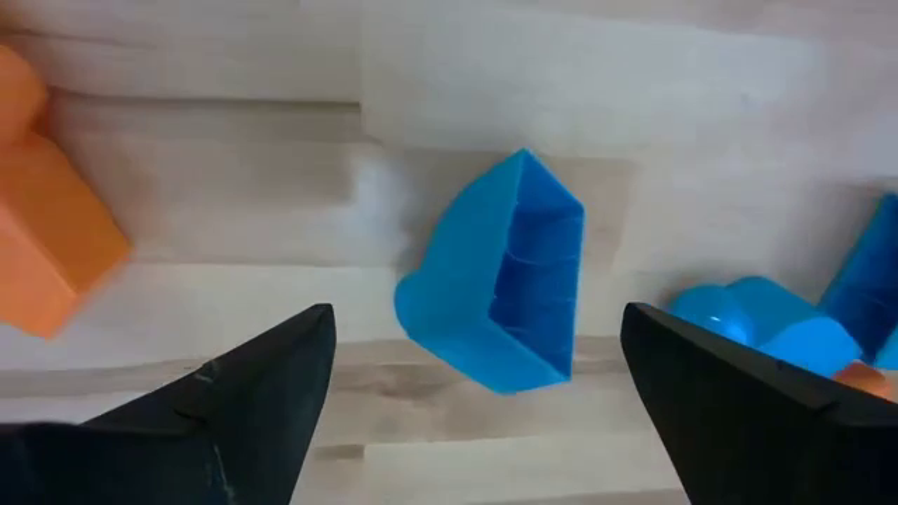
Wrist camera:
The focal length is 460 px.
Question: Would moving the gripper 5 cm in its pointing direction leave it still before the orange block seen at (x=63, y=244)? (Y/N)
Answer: N

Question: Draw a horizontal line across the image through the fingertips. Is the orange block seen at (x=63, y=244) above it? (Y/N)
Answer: Y

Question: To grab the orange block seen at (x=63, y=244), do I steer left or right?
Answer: Left

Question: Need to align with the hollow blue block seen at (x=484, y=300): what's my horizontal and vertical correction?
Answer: 0.1 cm to the left and 0.3 cm up

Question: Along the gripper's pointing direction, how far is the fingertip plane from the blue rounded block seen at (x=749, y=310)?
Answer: 5.8 cm

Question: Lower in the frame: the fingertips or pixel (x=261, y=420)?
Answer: Pixel (x=261, y=420)

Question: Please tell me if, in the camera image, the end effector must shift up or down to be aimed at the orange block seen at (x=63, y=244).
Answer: Up

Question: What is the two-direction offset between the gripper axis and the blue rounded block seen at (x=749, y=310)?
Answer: 10.5 cm to the right and 2.7 cm down

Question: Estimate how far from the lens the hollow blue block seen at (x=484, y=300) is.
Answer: 11.6 cm

